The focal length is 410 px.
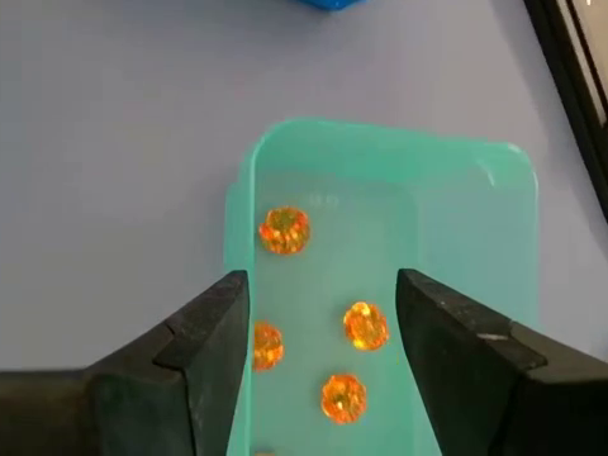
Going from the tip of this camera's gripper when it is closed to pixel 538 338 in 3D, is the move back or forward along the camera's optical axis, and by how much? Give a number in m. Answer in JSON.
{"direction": "back", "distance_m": 0.039}

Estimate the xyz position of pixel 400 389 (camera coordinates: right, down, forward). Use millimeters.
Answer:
(51, 86, 222)

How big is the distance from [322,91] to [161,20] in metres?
0.08

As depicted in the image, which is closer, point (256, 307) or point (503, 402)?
point (503, 402)

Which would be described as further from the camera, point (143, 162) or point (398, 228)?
point (398, 228)

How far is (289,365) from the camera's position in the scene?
19.7cm

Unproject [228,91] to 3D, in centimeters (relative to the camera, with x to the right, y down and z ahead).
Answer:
(-3.6, -6.4, 19.1)

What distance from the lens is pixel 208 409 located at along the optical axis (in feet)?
0.23

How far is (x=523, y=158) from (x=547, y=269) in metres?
0.13

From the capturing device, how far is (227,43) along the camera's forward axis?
19.1cm

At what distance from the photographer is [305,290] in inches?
7.94

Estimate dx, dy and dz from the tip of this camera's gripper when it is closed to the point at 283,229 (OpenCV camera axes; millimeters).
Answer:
(-15, -18, 81)

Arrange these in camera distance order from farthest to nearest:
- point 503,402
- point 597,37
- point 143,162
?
point 597,37, point 143,162, point 503,402

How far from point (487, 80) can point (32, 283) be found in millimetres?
263

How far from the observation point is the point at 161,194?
0.18 m

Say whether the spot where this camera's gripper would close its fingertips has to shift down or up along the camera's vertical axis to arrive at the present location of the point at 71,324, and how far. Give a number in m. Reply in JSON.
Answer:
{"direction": "down", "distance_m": 0.021}

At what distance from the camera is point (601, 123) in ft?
0.88

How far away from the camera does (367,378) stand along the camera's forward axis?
0.701ft

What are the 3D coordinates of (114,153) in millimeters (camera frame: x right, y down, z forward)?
(-81, -32, 171)

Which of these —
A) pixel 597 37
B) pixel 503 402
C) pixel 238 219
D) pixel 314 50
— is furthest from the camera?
pixel 597 37

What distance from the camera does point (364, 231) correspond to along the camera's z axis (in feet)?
0.71

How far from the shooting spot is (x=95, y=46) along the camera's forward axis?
0.17 meters

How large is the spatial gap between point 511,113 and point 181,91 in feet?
0.65

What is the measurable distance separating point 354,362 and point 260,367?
5.2 centimetres

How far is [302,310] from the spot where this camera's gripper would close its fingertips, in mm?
94

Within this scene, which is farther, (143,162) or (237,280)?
(143,162)
